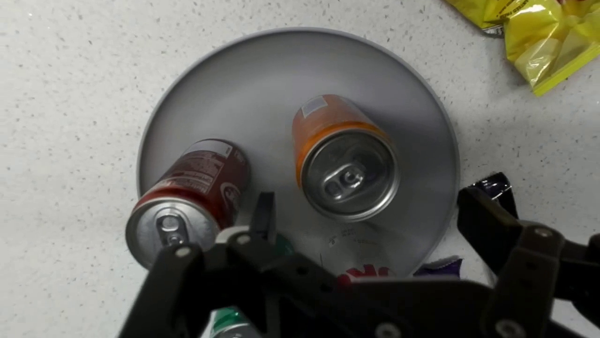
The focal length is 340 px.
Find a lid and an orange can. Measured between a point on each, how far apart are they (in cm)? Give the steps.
Lid: at (350, 172), depth ≈ 18.0 cm
Orange can: at (344, 153), depth ≈ 17.6 cm
Gap across the image ≈ 1.0 cm
Depth gap = 18.0 − 17.6 = 0.4 cm
Total distance = √(gap across the image² + depth gap²) = √(1.0² + 0.4²) = 1.1 cm
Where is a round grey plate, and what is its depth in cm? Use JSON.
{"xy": [234, 100], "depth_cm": 26.3}
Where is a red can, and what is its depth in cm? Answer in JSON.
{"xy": [188, 207], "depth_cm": 18.3}
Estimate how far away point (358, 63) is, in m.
0.256
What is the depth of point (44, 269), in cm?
32.1
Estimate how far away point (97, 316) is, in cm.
34.4
